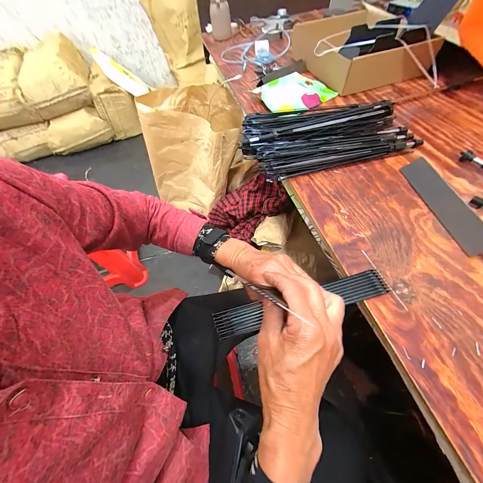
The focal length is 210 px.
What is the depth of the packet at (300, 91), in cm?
59.1
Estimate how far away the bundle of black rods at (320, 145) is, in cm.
44.8
